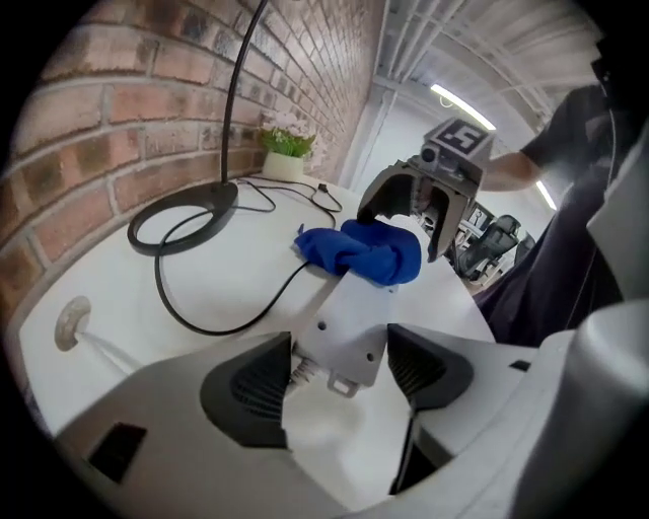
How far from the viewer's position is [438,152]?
145 mm

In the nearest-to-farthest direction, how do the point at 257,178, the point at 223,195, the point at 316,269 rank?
1. the point at 316,269
2. the point at 223,195
3. the point at 257,178

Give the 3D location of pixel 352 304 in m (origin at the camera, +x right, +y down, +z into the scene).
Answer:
(0.012, 0.041, 0.117)

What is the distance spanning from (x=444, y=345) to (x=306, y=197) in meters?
0.390

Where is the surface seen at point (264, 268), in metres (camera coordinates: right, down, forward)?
(-0.079, 0.016, 0.156)

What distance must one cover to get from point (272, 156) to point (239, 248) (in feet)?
1.184

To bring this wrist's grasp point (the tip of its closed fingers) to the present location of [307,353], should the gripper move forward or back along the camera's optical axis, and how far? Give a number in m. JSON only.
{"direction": "back", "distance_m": 0.027}

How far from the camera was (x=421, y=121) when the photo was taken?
2.178m

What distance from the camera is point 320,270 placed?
0.183 meters

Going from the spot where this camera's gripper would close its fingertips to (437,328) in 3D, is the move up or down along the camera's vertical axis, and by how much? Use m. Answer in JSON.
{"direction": "down", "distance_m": 0.041}

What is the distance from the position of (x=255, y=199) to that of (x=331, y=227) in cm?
16.6

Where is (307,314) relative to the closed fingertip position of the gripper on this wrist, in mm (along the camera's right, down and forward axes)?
(-34, 3, 22)

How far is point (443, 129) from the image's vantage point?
0.464 ft

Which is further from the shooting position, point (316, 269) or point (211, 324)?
point (316, 269)

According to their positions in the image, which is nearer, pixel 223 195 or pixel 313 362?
pixel 313 362

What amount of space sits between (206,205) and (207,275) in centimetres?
14.6

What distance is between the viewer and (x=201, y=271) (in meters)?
0.123

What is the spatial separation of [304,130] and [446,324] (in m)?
0.577

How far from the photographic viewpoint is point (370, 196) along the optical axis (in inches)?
7.34

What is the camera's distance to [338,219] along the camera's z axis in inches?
12.66

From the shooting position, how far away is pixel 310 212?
0.307 meters

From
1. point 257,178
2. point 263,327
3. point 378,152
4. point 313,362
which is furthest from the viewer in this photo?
point 378,152

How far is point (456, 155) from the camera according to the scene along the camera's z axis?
0.431 ft

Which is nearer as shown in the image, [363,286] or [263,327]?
[263,327]

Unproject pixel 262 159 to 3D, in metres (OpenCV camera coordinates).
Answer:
(-0.243, -0.304, 0.420)

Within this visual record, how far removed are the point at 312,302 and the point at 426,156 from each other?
21.7cm

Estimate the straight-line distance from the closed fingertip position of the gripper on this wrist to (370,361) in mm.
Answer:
34
